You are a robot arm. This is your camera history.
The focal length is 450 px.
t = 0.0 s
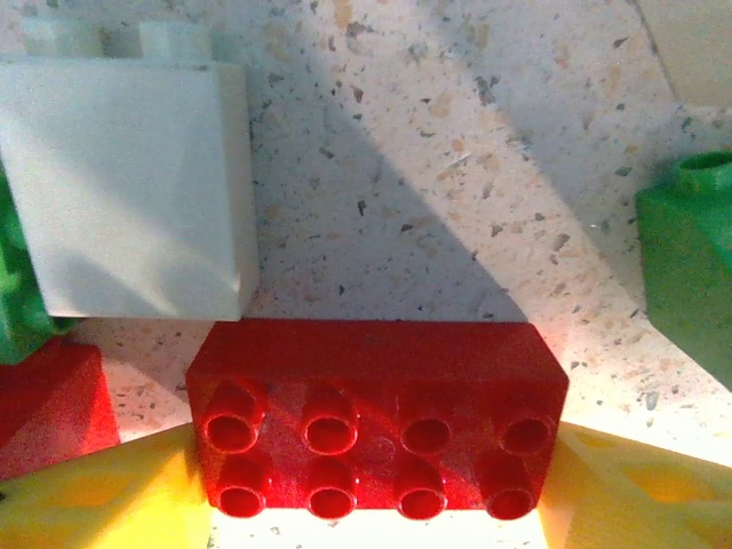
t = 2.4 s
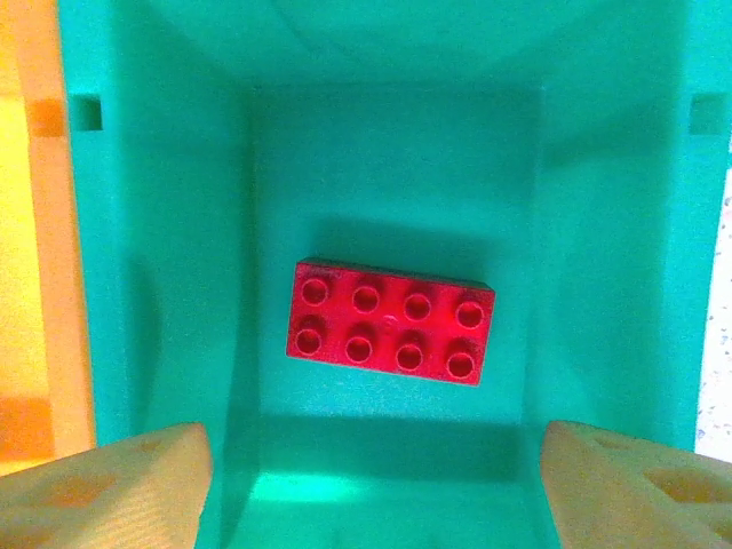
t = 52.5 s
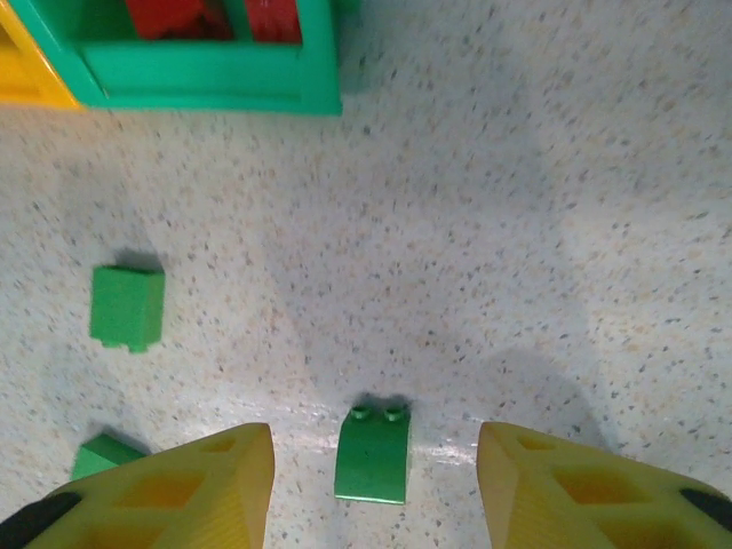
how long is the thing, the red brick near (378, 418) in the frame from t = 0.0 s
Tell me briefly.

I'd put the red brick near (378, 418) in the frame from t = 0.0 s at 63 mm.

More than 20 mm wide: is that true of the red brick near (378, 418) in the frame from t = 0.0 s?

Yes

